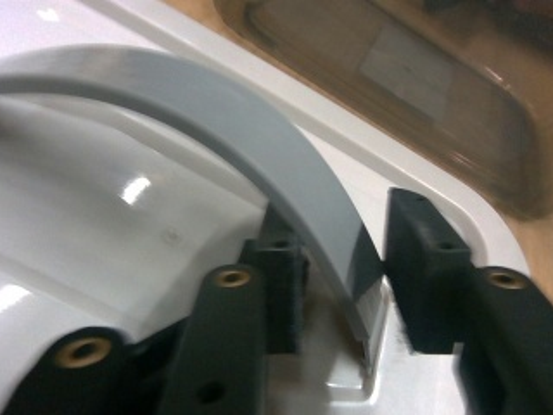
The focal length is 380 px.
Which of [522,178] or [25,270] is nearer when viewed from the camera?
[25,270]

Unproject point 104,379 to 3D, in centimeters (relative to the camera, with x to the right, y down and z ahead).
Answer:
(-2.4, 2.4, 5.4)

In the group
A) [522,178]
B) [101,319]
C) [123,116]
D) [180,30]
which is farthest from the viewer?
[522,178]

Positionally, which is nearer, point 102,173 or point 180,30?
point 102,173

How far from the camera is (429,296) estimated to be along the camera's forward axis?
0.239 ft

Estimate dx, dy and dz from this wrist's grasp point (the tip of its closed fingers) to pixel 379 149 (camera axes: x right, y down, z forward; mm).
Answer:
(25, -33, 50)

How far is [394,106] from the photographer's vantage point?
0.19 meters

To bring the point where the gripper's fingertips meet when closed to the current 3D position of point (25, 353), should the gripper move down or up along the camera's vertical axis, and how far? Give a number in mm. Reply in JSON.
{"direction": "down", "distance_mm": 20}

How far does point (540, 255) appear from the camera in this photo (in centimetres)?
16.5

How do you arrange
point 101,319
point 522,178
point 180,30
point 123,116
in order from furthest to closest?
point 522,178, point 180,30, point 123,116, point 101,319

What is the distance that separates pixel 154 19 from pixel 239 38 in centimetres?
3.7

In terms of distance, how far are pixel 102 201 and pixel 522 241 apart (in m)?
0.17

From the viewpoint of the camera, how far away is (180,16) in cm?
16.4

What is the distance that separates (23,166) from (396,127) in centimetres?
14.9

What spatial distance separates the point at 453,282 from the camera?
71 mm

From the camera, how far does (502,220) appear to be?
0.544 feet

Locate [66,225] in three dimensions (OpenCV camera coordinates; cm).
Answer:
(-4.7, 0.4, 8.9)

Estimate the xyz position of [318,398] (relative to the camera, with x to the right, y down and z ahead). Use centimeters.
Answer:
(1.0, 4.4, 8.6)

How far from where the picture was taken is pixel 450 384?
0.10 metres

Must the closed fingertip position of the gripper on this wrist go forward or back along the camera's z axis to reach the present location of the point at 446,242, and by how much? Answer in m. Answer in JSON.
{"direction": "back", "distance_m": 0.039}

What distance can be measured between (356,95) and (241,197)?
0.10 m

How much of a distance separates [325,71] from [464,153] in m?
0.08

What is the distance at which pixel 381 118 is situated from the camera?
179mm

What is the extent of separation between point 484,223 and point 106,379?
0.16 metres

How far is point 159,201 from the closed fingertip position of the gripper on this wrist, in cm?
5.2

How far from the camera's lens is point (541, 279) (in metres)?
0.16
